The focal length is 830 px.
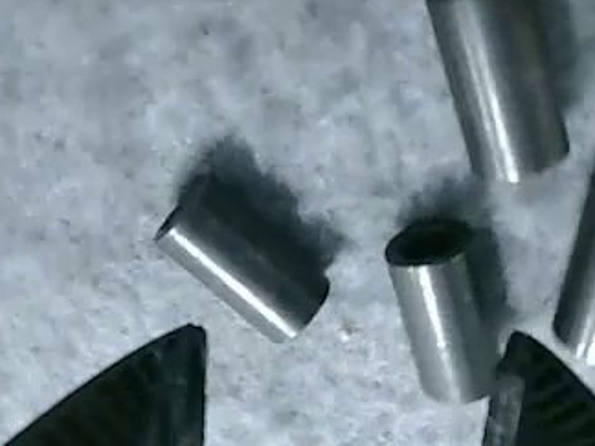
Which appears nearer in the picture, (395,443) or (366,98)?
(366,98)

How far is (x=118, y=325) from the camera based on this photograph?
0.19m

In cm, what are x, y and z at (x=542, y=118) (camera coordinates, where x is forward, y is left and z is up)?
(14.6, -4.3, 1.8)

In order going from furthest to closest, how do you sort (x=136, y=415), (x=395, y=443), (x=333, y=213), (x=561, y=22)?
(x=395, y=443)
(x=333, y=213)
(x=561, y=22)
(x=136, y=415)

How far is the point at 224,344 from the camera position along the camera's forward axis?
19.0 centimetres

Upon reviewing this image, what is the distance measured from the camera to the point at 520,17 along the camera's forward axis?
0.454ft

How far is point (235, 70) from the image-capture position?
0.524 feet

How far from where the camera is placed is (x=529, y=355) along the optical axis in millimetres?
122

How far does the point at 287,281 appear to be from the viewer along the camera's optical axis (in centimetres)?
16.8

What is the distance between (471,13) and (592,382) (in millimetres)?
92

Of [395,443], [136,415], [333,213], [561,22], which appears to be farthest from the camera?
[395,443]

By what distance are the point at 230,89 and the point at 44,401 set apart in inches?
3.75

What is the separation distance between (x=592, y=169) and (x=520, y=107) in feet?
0.09

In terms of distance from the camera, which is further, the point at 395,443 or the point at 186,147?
the point at 395,443

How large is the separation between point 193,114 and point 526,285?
0.255 ft

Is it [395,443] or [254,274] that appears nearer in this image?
[254,274]

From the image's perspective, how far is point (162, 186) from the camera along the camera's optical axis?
17.3 cm

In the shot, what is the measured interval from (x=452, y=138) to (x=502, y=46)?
0.03 meters

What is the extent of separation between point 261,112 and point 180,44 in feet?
0.07

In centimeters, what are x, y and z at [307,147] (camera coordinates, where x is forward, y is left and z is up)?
(16.6, -0.2, 1.5)

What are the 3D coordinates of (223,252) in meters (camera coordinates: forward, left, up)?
(0.165, 0.015, -0.006)

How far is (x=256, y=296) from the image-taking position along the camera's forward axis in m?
0.17

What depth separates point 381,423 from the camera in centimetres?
19.6
